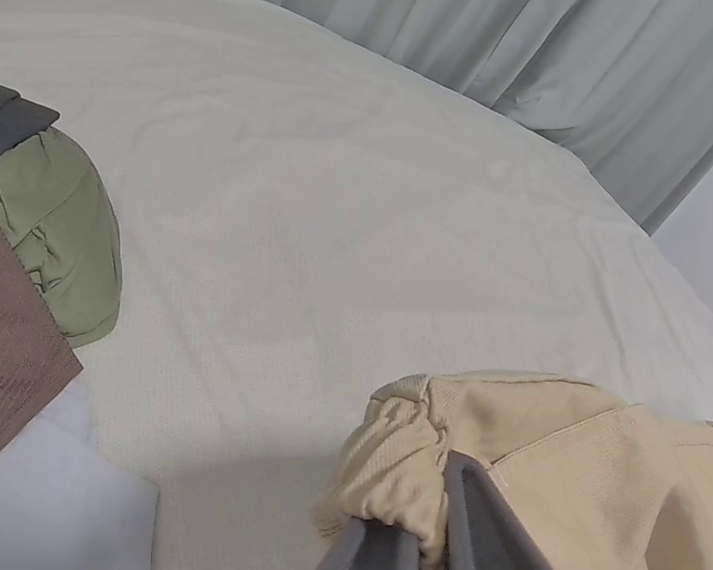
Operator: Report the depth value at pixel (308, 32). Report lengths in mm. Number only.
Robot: 885
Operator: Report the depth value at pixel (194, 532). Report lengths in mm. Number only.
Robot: 186
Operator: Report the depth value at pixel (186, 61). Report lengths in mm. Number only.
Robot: 490
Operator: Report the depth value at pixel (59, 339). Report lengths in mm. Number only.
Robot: 197
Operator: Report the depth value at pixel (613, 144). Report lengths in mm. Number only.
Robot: 1443
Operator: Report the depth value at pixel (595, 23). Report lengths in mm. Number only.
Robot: 1058
